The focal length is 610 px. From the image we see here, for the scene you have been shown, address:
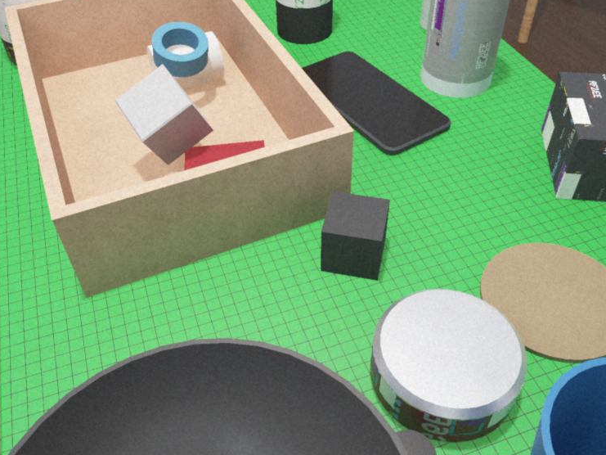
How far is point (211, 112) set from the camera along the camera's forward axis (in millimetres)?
557

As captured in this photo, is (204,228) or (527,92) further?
(527,92)

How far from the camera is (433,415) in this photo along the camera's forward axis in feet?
1.048

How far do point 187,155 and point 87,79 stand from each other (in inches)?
7.67

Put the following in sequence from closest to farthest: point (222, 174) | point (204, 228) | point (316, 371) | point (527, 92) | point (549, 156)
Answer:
point (316, 371)
point (222, 174)
point (204, 228)
point (549, 156)
point (527, 92)

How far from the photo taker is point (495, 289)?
1.342 ft

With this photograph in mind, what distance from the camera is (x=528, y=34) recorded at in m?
1.838

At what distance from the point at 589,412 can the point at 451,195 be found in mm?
232

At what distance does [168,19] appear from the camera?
61.5cm

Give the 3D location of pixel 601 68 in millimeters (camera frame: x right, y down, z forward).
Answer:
(846, -451, 1746)

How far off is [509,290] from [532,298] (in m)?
0.015

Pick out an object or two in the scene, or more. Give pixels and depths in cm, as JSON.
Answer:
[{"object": "can", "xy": [446, 365], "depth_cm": 33.5}, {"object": "coaster", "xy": [558, 301], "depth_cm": 40.1}, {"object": "cube", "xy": [354, 235], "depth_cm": 39.7}]

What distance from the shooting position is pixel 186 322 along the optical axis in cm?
40.0

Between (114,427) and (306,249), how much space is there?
186mm

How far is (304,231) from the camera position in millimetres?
455

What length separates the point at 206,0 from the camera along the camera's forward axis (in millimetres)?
619

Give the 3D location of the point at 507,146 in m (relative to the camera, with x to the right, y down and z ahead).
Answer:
(0.172, -0.068, 0.519)

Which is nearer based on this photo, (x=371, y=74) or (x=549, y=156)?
(x=549, y=156)
